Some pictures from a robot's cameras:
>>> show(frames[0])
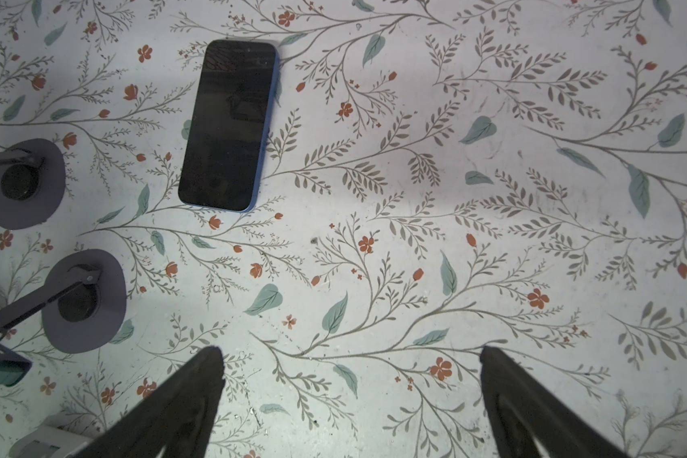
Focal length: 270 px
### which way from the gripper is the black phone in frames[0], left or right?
Left

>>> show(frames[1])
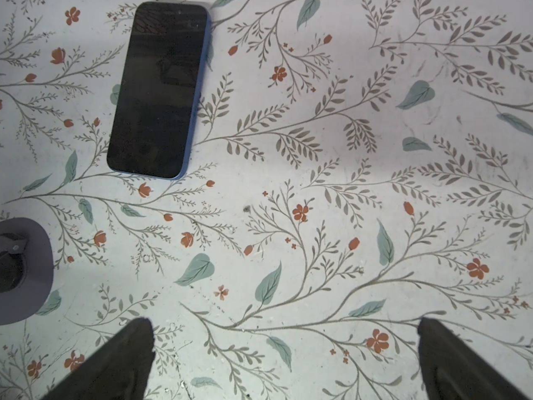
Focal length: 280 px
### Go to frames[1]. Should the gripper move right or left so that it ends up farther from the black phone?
Right

